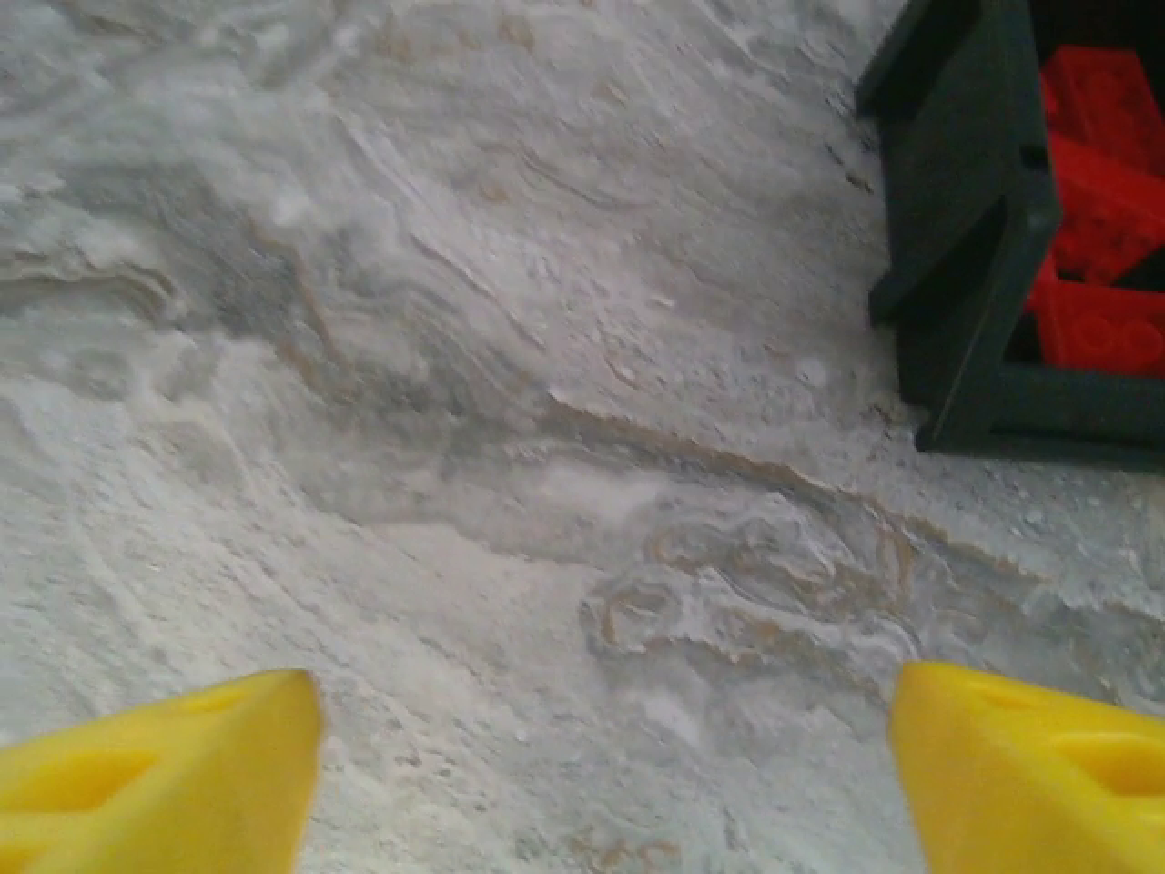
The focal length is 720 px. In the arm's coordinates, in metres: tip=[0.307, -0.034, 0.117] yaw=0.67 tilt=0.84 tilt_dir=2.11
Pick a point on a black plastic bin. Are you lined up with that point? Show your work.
Black plastic bin: pixel (974, 219)
Spot straight below the gripper: (546, 716)
Offset right in the picture ≈ 0.104 m
Offset up in the picture ≈ 0.119 m
Picture right, in the arm's axes = (cos(yaw), sin(yaw)) = (cos(0.67), sin(0.67)) = (0.784, 0.621)
Picture up, in the arm's axes = (-sin(yaw), cos(yaw)) = (-0.621, 0.784)
Move = offset right · picture right + offset up · picture up = 0.104 · (0.784, 0.621) + 0.119 · (-0.621, 0.784) = (0.008, 0.158) m
Goal = tip + move = (0.307, -0.034) + (0.008, 0.158) = (0.315, 0.124) m
Distance to move = √(0.008² + 0.158²) = 0.158 m
Lined up (within 0.02 m)? 0.158 ≥ 0.02, so no
